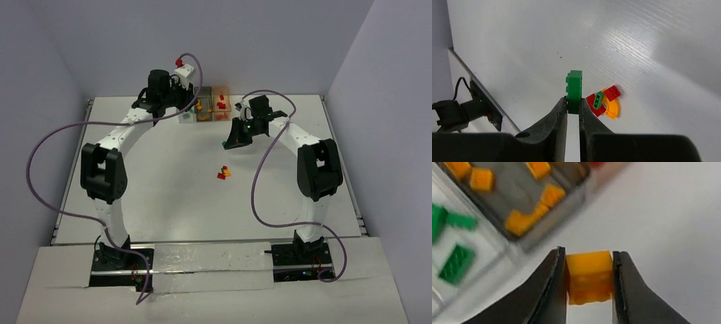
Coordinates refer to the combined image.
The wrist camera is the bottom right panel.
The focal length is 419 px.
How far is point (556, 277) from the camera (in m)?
0.114
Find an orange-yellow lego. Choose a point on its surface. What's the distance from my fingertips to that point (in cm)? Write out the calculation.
Where the fingertips would meet: pixel (590, 259), depth ≈ 14.9 cm
Orange-yellow lego: pixel (589, 276), depth ≈ 11.4 cm
Ahead = object depth - fingertip depth = 11.4 - 14.9 = -3.5 cm
Right of the fingertips ≈ 0.1 cm
Down from the fingertips ≈ 0.1 cm
Total distance = √(ahead² + right² + down²) = √((-3.5)² + 0.1² + 0.1²) = 3.5 cm
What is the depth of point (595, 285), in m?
0.107
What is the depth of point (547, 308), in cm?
9.5
